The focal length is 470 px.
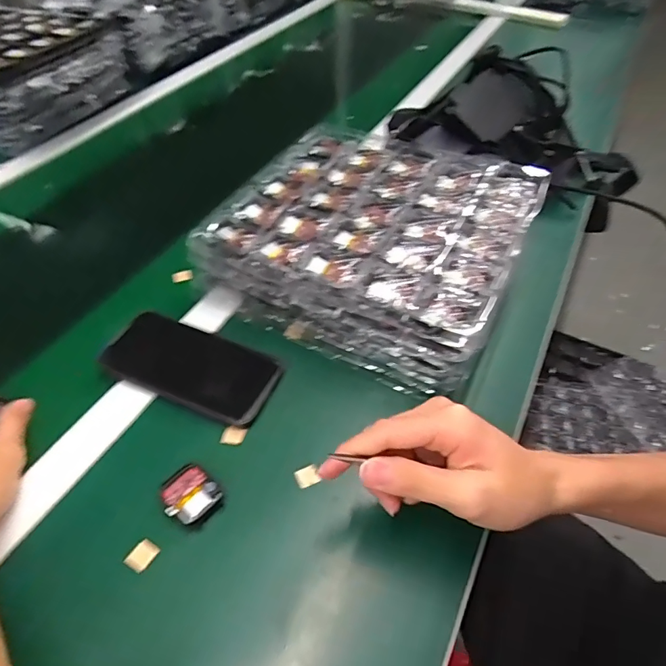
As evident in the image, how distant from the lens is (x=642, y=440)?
1.10 metres

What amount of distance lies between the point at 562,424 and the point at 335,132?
2.978ft

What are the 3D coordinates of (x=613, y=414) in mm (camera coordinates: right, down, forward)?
(673, 196, 1135)

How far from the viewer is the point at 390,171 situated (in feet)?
1.75

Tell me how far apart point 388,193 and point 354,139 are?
119 mm

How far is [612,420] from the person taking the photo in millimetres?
1125

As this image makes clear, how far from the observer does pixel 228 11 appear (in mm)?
1025

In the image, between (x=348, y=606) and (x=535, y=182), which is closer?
(x=348, y=606)

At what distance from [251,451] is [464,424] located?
189 millimetres

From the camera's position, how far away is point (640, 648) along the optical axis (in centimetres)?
42.4

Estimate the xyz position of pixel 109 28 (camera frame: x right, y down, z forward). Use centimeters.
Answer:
(-37.7, -51.4, 79.7)

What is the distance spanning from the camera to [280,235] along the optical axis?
45.9 centimetres

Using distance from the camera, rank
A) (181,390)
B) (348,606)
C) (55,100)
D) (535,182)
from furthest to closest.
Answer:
(55,100) > (535,182) > (181,390) > (348,606)

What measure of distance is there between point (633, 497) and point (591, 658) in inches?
8.20

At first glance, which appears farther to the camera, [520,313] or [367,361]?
[520,313]

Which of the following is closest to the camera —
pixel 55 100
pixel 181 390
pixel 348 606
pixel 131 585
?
pixel 131 585

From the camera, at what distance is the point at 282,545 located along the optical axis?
0.39m

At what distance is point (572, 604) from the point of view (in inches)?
17.66

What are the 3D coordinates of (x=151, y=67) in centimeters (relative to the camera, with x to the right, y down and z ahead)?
(-35.3, -51.8, 92.2)

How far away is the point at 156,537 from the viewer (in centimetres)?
36.5

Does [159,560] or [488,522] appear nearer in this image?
[488,522]

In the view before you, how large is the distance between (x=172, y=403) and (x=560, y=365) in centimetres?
110.2

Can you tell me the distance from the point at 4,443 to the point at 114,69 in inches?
28.92
